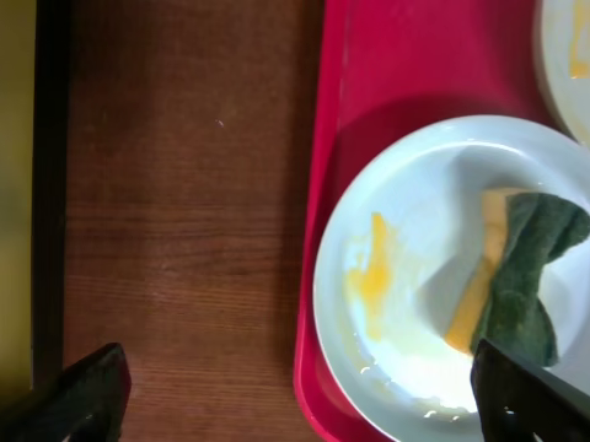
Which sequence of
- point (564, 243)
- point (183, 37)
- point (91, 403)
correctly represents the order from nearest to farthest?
1. point (91, 403)
2. point (564, 243)
3. point (183, 37)

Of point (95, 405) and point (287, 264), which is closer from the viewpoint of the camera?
point (95, 405)

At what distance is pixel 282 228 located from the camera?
0.23 metres

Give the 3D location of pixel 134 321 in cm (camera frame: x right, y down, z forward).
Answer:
(-8.8, 5.5, 22.0)

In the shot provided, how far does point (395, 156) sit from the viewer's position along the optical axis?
0.21m

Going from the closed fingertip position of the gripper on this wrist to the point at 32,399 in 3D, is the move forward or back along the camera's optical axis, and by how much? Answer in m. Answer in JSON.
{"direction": "back", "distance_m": 0.027}

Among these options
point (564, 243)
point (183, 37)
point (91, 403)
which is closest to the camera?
point (91, 403)

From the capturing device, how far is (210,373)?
224 millimetres

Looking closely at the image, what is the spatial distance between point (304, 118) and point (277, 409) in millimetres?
166

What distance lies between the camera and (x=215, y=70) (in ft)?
0.72

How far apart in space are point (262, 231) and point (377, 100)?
9.9 centimetres

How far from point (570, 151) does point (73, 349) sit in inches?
11.47

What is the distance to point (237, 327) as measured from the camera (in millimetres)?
224

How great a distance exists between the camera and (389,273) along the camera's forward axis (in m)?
0.23

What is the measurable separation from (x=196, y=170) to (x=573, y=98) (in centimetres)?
21.8

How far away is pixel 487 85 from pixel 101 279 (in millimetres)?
245

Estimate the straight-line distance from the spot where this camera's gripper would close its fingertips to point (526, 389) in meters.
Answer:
0.05

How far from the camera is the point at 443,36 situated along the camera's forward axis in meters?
0.23

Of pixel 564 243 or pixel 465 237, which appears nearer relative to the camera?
pixel 564 243

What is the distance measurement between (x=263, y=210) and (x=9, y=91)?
0.15 metres

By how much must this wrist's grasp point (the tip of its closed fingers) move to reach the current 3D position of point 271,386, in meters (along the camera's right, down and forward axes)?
(-0.015, 0.060, 0.131)

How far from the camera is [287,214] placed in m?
0.23

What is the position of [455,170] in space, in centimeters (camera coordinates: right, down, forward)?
(9.2, -2.9, 22.6)

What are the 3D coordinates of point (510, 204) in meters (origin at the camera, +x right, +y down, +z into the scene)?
(0.113, -0.009, 0.206)

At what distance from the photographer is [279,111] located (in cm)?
22.3

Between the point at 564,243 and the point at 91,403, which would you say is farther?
the point at 564,243

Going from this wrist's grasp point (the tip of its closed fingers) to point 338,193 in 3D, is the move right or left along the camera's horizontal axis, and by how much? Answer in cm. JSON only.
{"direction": "right", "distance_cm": 2.3}
